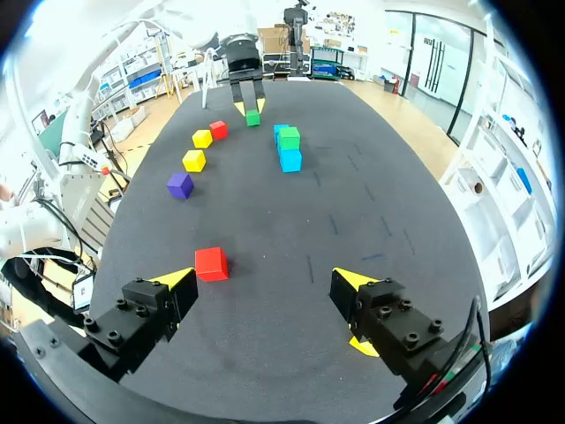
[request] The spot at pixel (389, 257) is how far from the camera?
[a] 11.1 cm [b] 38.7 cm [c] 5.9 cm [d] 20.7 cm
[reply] d
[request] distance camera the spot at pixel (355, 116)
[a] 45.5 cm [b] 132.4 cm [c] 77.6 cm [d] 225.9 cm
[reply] a
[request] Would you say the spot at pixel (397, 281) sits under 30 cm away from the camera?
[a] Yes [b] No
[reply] a
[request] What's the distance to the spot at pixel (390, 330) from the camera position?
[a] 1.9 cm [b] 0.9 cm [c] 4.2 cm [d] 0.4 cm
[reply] c
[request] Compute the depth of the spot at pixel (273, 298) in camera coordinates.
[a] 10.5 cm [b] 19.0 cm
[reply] b
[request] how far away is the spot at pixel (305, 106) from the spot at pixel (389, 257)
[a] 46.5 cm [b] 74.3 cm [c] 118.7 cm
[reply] a
